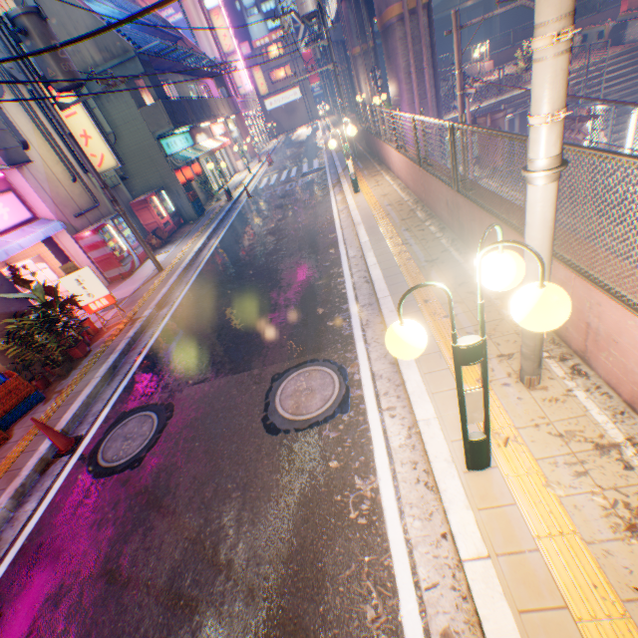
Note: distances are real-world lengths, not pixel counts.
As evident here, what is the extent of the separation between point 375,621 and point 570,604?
1.45 meters

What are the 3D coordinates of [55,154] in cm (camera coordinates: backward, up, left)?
(-1198, 620, 991)

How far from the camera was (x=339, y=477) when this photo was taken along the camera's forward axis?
147 inches

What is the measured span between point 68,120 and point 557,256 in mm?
16260

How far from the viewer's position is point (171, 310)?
30.4ft

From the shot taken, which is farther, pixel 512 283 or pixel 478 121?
pixel 478 121

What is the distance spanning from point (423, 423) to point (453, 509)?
0.95 meters

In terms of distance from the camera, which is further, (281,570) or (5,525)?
(5,525)

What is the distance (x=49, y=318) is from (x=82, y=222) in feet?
23.0

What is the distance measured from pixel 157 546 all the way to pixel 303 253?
24.7ft

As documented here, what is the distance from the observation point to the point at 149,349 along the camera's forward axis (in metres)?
7.81

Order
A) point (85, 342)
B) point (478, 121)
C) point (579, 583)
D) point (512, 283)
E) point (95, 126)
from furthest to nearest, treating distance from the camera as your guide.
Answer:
point (95, 126) → point (478, 121) → point (85, 342) → point (579, 583) → point (512, 283)

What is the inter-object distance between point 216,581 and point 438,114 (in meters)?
18.8

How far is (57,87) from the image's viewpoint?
8.55 m

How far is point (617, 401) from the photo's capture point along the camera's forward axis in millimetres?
3172

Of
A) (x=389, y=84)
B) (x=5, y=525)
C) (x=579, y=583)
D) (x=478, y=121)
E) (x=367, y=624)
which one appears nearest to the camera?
(x=579, y=583)

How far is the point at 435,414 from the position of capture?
12.3ft

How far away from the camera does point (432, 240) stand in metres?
7.13

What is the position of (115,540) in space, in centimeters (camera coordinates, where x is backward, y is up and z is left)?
(-400, -278, 256)

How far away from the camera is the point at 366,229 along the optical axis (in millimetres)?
8852

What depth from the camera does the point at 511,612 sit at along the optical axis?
2301 mm

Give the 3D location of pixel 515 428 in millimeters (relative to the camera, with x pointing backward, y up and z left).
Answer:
(-3318, -1136, -2048)

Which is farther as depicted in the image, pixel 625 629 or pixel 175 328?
pixel 175 328
